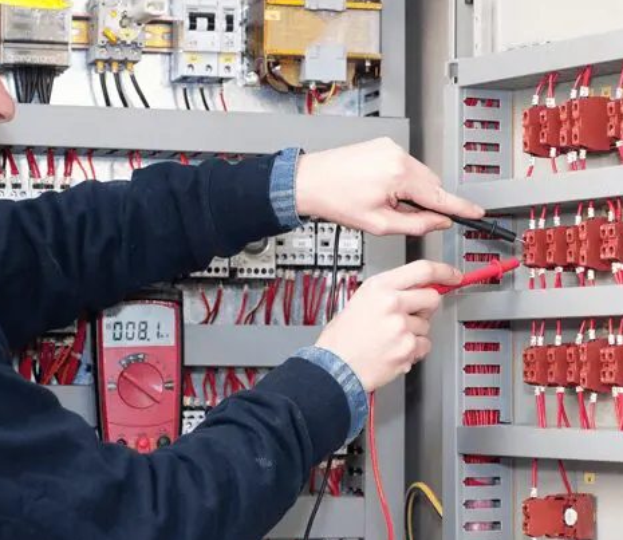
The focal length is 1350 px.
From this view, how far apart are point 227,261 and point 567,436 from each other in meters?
0.72

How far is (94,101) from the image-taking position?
245cm

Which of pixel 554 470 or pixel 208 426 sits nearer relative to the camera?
pixel 208 426

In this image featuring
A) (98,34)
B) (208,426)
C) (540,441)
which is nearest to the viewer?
(208,426)

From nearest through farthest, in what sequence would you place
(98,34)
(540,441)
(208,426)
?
1. (208,426)
2. (540,441)
3. (98,34)

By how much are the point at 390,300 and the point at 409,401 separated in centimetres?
80

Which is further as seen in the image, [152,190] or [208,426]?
[152,190]

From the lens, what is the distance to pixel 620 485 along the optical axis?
1982 millimetres

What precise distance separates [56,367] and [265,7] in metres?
0.72

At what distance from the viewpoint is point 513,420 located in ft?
7.17

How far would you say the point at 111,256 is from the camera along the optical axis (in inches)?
82.6

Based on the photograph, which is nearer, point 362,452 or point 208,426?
point 208,426

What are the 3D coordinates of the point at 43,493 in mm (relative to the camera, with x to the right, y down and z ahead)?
(-287, 240, 1440)

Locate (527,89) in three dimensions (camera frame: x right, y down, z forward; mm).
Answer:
(343, -288, 2145)

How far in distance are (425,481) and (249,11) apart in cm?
91

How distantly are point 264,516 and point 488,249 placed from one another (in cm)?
73

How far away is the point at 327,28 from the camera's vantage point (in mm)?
2391

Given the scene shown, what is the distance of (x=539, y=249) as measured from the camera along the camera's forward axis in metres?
2.01

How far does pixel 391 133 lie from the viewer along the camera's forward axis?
235 centimetres

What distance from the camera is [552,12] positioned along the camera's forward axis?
6.85ft

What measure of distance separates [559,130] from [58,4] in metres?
0.75

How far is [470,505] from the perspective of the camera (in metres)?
2.14

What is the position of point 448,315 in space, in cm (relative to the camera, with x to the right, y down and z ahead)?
(22, 7, 216)
